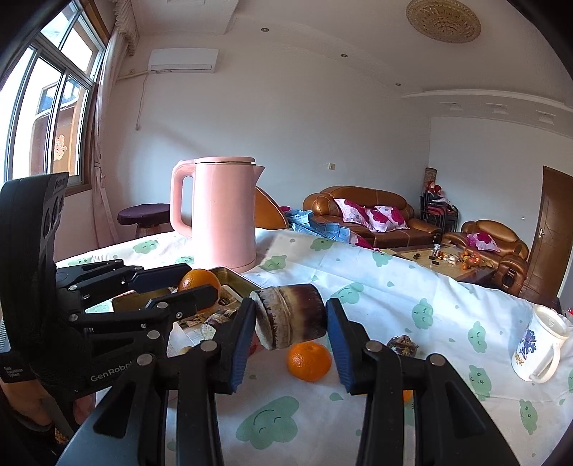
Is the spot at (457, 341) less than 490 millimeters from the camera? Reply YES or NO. YES
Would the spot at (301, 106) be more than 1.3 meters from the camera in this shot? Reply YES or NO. YES
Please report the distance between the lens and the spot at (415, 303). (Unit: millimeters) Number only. 343
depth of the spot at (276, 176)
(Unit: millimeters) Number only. 2638
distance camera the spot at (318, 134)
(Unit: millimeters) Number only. 2670
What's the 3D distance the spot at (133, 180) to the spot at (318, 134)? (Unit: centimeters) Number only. 239.8
